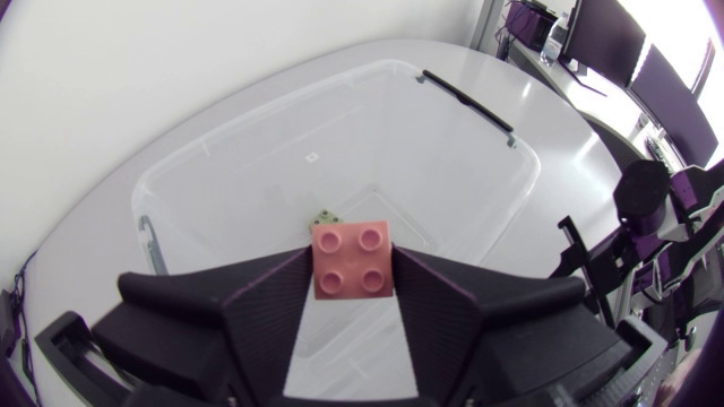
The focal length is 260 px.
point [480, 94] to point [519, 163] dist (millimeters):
447
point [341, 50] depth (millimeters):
631
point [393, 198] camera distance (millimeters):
357
